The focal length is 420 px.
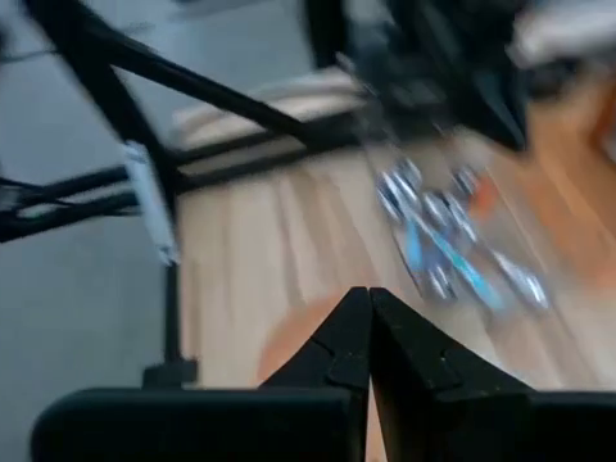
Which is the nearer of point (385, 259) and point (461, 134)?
point (385, 259)

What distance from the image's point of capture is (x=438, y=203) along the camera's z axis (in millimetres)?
503

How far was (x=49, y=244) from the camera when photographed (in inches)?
69.86

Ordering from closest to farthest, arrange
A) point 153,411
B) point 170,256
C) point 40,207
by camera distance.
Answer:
point 153,411 → point 170,256 → point 40,207

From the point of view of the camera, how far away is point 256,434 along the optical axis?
3.6cm

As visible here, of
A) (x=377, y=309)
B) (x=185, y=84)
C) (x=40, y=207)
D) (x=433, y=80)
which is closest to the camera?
(x=377, y=309)

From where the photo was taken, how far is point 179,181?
0.59 m

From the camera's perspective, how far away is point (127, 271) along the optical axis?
1.63m

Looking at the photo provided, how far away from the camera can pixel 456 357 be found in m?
0.07

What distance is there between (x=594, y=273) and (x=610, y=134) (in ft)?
0.60

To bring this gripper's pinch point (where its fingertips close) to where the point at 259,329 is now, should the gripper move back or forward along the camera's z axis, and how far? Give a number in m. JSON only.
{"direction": "forward", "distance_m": 0.353}

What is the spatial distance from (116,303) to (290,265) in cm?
127.3

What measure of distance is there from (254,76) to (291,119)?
68.39 inches

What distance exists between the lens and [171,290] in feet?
1.67

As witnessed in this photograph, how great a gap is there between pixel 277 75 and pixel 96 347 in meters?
1.47

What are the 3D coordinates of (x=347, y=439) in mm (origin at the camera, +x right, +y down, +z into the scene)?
(3, 18, 36)

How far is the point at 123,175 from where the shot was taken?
0.62 m

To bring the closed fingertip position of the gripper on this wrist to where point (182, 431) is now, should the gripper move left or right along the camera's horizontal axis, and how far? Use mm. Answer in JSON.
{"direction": "left", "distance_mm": 28}

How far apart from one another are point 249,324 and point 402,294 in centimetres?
17.2

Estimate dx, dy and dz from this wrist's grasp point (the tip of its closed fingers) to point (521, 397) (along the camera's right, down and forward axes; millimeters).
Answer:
(2, -5, -73)

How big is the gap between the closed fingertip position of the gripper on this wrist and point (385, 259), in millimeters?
379

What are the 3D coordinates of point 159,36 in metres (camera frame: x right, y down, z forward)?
(-0.872, -1.148, 2.500)

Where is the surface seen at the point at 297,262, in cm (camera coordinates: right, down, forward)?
(-1.2, 3.8, 50.0)

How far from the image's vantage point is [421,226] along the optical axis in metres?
0.49

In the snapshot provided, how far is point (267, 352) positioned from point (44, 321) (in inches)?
60.07

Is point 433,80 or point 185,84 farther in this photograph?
point 185,84

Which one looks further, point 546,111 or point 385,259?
point 546,111
